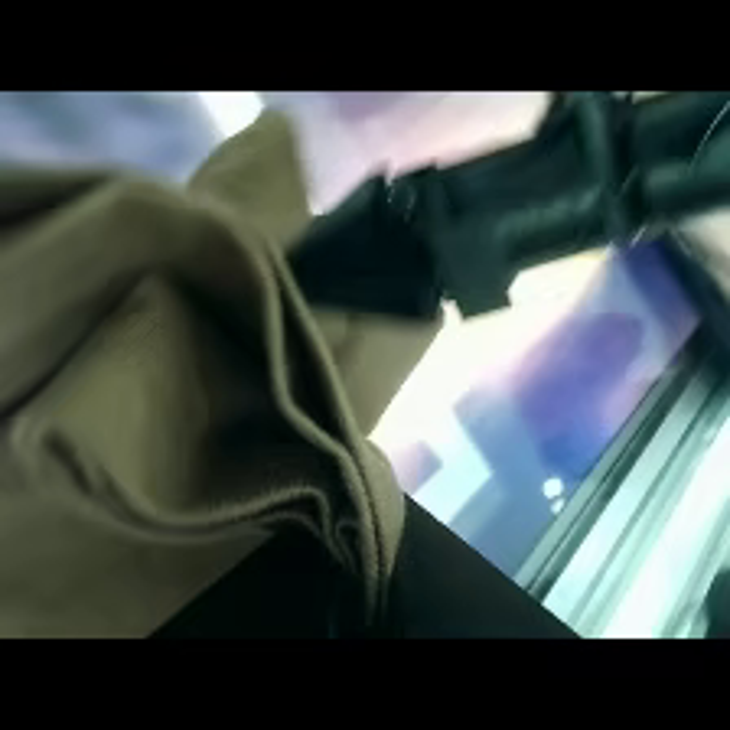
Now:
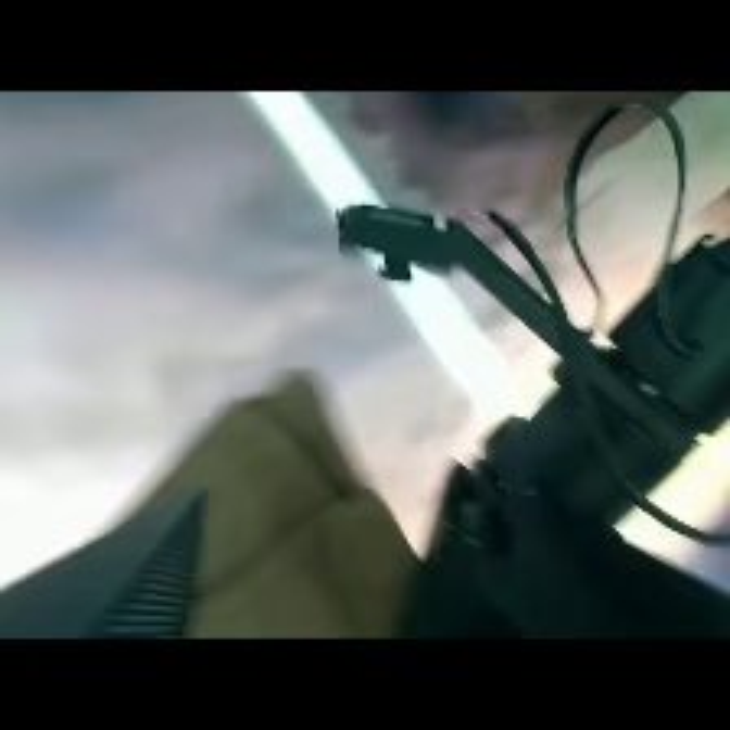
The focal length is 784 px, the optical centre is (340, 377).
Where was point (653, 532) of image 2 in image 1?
[482, 337]
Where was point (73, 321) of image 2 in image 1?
[50, 144]
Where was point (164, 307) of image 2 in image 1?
[121, 140]
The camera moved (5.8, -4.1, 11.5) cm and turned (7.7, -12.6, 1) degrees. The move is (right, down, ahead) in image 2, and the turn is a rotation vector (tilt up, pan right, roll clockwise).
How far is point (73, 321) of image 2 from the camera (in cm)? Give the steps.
Same point in image 1: (50, 144)
Lens distortion: small
Corrected for the turn = (50, 144) rotated by (-7.7, 12.6, -1) degrees = (237, 268)
Shift in x = 237 - 73 = 164 px
Pixels from centre = 237 - 340 = -103 px
Depth = (focal length * move right - pixels from centre * move ahead) / shift = (784 * 5.8 - (-103) * 11.5) / 164 = (4547.2 - (-1184.5)) / 164 = 5731.7 / 164 = 34.9 cm
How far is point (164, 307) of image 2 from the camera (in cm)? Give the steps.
Same point in image 1: (121, 140)
Lens distortion: small
Corrected for the turn = (121, 140) rotated by (-7.7, 12.6, -1) degrees = (300, 260)
Shift in x = 300 - 164 = 136 px
Pixels from centre = 300 - 340 = -40 px
Depth = (focal length * move right - pixels from centre * move ahead) / shift = (784 * 5.8 - (-40) * 11.5) / 136 = (4547.2 - (-460)) / 136 = 5007.2 / 136 = 36.8 cm
